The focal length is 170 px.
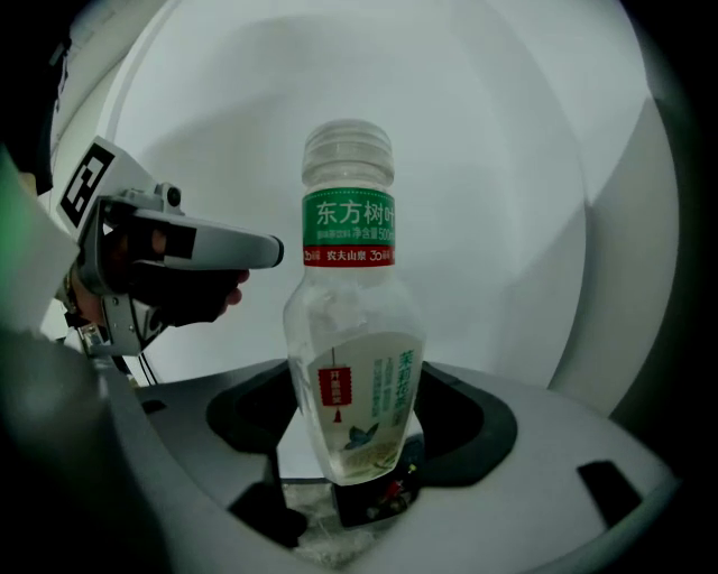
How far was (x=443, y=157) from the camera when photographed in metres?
0.235

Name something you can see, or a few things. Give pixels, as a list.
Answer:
- clear plastic bottle [351, 338]

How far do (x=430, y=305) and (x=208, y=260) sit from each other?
0.302 meters

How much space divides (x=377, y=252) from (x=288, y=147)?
25.7cm

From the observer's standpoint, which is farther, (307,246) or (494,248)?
(494,248)

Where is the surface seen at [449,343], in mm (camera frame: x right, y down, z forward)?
(184, 125, 310)

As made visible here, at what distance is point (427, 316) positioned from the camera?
11.33 inches

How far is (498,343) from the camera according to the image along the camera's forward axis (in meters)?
0.335

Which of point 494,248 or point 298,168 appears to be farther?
point 494,248

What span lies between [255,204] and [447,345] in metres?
0.419

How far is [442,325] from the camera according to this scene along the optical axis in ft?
0.975

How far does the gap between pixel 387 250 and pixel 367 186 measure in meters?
0.025

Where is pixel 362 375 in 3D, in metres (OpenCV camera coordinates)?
(0.001, 0.032, 0.054)

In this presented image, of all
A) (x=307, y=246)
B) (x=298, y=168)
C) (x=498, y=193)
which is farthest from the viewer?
(x=498, y=193)

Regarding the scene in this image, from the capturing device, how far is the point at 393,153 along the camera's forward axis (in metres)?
0.226

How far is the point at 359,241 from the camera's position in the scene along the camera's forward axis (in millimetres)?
58

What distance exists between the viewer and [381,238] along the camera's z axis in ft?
0.202

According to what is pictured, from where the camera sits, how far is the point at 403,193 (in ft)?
0.789
